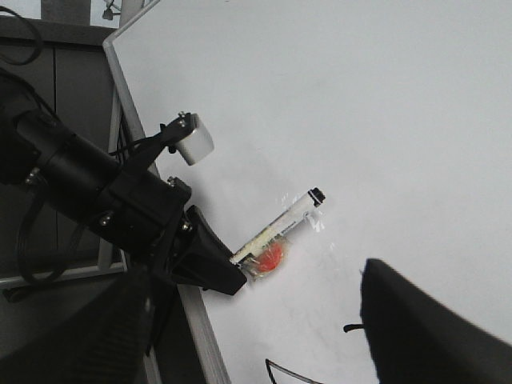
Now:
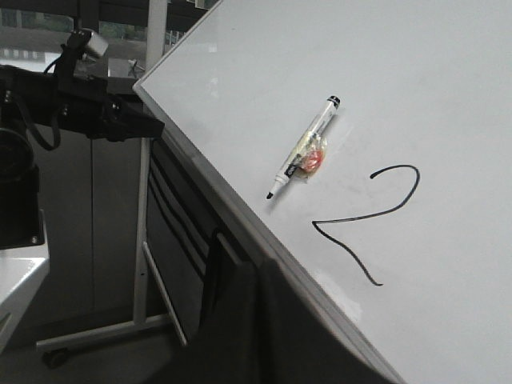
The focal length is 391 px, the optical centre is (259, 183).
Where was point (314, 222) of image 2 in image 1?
[267, 362]
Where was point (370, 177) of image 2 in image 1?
[344, 328]
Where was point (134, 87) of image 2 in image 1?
[104, 43]
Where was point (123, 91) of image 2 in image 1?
[93, 40]
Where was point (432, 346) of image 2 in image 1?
out of view
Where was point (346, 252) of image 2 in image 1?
out of view
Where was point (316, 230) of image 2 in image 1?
[268, 377]
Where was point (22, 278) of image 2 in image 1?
out of view
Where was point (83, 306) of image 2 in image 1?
[46, 249]
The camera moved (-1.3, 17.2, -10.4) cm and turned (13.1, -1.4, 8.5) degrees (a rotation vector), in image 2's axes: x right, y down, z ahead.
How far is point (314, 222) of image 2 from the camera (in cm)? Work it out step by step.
Match in image 1: (267, 362)
Lens distortion: small
Corrected for the turn = (267, 362) rotated by (-13.1, 1.4, -8.5) degrees = (316, 481)
Parallax in y = 481 − 222 = 259 px
Pixels from centre = 481 − 183 = 298 px
Depth = (focal length × move down − pixels from centre × move ahead) / parallax = (391 × 17.2 − 298 × (-10.4)) / 259 = (6725.2 − (-3099.2)) / 259 = 9824.4 / 259 = 37.9 cm
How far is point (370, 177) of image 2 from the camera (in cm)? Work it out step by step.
Match in image 1: (344, 328)
Lens distortion: small
Corrected for the turn = (344, 328) rotated by (-13.1, 1.4, -8.5) degrees = (395, 425)
Parallax in y = 425 − 177 = 248 px
Pixels from centre = 425 − 183 = 242 px
Depth = (focal length × move down − pixels from centre × move ahead) / parallax = (391 × 17.2 − 242 × (-10.4)) / 248 = (6725.2 − (-2516.8)) / 248 = 9242 / 248 = 37.3 cm
